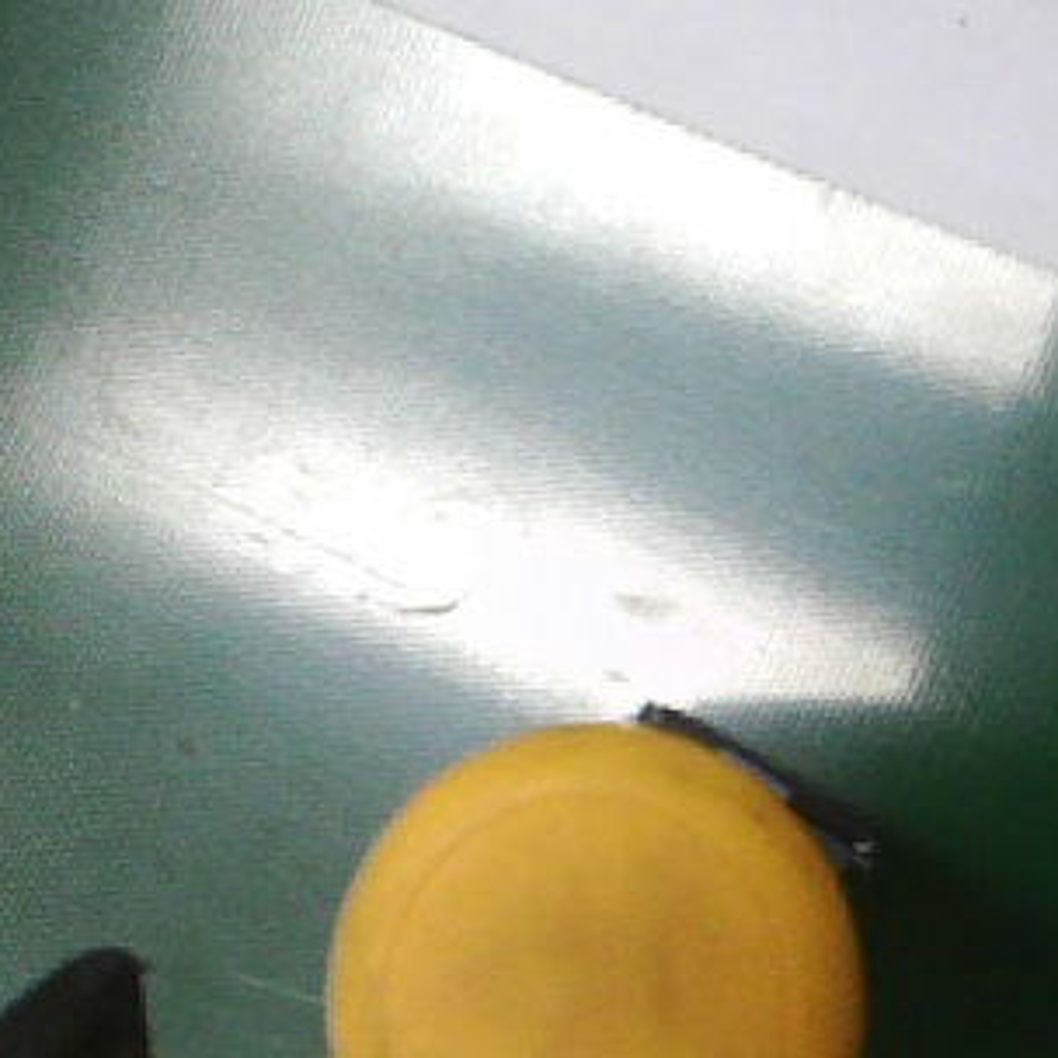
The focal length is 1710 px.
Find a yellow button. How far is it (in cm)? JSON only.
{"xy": [596, 979], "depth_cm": 12.1}
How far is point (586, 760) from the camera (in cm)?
12.7
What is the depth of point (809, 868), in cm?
12.6
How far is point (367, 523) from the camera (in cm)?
20.1
